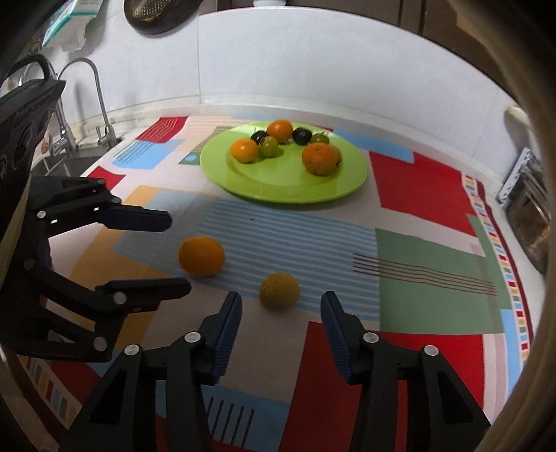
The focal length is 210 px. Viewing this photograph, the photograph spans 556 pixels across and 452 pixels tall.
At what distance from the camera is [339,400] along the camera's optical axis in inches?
4.16

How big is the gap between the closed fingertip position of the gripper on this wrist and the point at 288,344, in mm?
34

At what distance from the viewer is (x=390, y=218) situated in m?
0.220

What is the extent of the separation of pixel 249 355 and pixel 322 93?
1.288 ft

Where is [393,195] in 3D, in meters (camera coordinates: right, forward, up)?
(0.146, 0.248, 0.056)

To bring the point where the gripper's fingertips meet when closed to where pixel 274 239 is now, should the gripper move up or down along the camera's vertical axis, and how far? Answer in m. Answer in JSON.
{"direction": "up", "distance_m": 0.037}

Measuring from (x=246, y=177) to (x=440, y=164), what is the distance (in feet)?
1.214

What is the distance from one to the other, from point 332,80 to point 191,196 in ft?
0.987

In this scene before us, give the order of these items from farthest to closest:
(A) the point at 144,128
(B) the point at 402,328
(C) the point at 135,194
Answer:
(A) the point at 144,128, (C) the point at 135,194, (B) the point at 402,328

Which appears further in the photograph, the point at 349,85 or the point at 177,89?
the point at 177,89

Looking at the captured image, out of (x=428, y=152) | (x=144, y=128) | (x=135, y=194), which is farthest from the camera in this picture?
(x=144, y=128)

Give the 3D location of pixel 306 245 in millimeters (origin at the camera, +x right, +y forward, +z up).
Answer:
(22, 187, -5)

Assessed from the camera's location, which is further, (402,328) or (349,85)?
(349,85)

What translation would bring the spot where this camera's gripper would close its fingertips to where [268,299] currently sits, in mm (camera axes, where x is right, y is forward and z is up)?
(-9, 4, -2)

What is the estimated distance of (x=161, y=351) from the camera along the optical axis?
67 mm

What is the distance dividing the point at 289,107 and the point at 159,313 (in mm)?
370

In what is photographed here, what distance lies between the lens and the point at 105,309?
0.240 feet

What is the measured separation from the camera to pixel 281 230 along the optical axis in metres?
0.196

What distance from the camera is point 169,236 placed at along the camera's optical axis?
0.182m

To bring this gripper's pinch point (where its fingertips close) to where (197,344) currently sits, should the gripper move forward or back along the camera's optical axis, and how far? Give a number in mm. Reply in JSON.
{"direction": "back", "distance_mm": 60}

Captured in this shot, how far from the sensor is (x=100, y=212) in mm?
108

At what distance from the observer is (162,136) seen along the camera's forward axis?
1.091 ft

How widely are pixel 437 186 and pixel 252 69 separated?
0.382 metres

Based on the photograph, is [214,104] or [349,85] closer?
[349,85]

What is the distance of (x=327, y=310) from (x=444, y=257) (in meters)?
0.183

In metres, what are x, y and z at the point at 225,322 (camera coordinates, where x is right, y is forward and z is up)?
(-0.024, 0.086, -0.036)

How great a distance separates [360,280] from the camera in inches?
6.56
